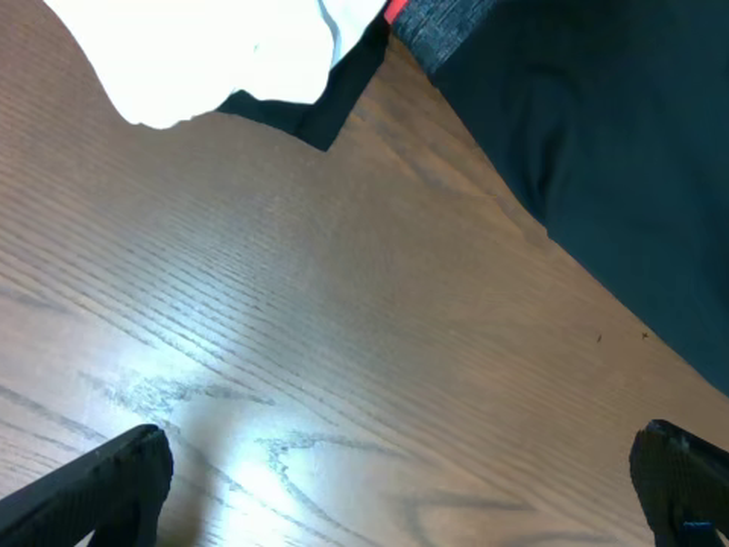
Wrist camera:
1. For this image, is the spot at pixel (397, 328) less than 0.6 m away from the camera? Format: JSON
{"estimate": true}
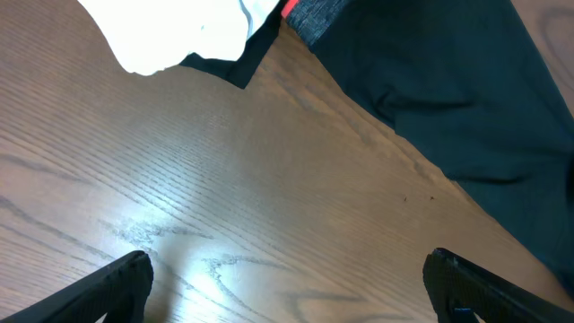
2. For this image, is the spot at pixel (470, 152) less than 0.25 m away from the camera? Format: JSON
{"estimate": false}
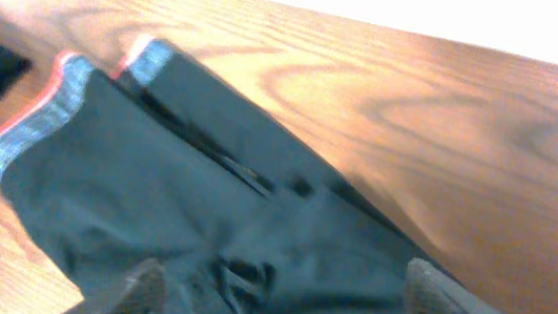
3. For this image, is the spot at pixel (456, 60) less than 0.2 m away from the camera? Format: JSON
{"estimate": false}
